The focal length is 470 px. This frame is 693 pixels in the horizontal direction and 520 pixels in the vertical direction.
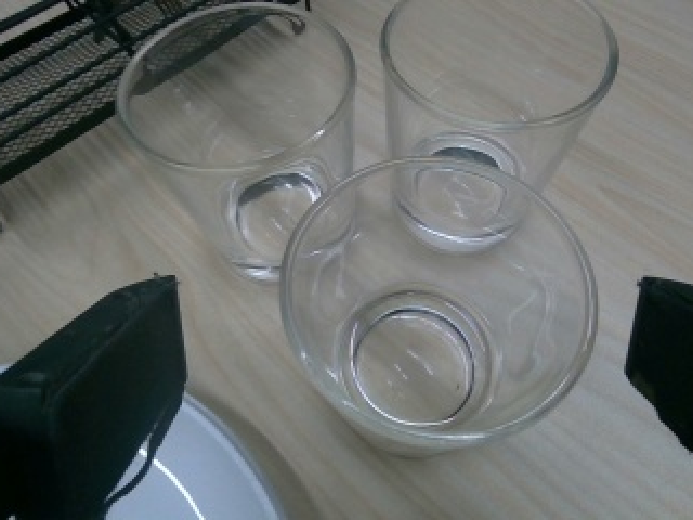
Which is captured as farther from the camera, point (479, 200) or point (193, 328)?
point (193, 328)

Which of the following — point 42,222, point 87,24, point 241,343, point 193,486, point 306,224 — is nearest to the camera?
point 306,224

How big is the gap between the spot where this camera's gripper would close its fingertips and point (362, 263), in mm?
92

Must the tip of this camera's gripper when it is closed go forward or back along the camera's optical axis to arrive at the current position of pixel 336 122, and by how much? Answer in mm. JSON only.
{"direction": "forward", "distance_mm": 24}

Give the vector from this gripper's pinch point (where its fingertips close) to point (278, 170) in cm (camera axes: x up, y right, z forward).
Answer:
(3.4, -3.1, 2.2)

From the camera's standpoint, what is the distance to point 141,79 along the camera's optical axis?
0.15m

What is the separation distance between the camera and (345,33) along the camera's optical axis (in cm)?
28.0

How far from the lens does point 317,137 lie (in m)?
0.13

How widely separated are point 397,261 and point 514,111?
8.0cm

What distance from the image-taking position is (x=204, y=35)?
0.16 meters

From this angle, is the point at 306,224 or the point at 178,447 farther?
the point at 178,447

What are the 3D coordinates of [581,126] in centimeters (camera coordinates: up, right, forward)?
(4.2, 7.3, 14.4)

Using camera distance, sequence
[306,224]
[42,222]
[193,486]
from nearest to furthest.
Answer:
[306,224] → [193,486] → [42,222]

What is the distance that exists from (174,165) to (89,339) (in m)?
0.08

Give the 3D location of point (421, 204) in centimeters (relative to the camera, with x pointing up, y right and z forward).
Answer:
(1.7, 2.3, 14.4)

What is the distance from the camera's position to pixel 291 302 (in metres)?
0.11

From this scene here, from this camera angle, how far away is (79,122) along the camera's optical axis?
0.691 feet

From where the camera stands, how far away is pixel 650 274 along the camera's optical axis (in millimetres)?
200

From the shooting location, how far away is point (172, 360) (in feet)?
0.27

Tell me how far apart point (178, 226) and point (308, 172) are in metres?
0.10

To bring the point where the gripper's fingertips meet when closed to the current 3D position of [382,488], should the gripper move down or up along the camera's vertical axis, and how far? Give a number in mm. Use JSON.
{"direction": "down", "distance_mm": 73}

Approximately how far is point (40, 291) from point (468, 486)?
19.7 cm

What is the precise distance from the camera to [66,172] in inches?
9.54

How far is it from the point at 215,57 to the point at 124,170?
99 millimetres

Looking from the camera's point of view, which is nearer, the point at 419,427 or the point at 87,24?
the point at 419,427

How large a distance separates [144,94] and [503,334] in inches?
6.20

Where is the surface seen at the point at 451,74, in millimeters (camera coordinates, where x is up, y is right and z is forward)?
(76, 43, 191)
